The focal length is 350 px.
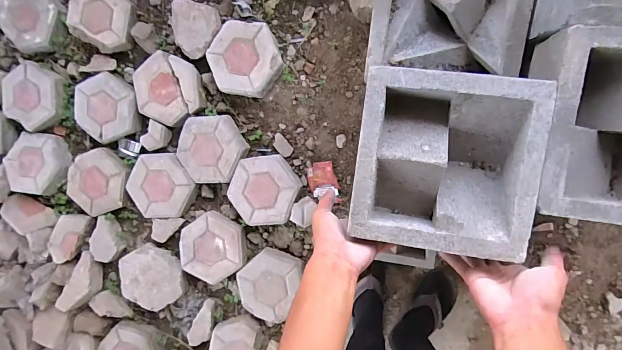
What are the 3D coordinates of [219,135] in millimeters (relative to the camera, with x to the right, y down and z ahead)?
(-270, -117, 1037)

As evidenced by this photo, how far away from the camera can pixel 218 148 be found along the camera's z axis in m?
1.043

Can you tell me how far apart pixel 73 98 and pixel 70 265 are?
54.8 centimetres

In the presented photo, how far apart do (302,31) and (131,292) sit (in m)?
0.967

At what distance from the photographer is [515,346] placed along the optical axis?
0.337m

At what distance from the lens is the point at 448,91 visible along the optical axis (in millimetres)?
390

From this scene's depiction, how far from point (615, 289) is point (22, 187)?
5.861 feet

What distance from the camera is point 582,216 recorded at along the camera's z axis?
37.7 centimetres

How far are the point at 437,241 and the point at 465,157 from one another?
0.118 meters

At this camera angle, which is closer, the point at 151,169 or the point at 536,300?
the point at 536,300

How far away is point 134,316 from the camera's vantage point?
45.98 inches

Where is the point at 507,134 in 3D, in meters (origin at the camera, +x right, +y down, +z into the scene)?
(0.230, -0.047, 0.412)

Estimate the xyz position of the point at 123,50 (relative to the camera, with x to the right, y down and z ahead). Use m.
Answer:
(-0.592, -0.393, 1.111)

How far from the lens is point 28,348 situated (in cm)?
119.4

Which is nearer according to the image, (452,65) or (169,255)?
(452,65)

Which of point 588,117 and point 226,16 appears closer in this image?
point 588,117

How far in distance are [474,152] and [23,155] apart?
134.7 centimetres

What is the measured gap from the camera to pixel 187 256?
3.570 feet

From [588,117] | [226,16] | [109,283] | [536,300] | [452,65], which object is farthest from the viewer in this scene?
[109,283]

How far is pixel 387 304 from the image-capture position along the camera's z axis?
1023 mm

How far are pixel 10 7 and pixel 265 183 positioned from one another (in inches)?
39.18

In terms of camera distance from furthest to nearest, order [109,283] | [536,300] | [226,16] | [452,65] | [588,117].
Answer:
[109,283] → [226,16] → [452,65] → [588,117] → [536,300]

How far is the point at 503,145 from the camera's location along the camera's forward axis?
42.2cm
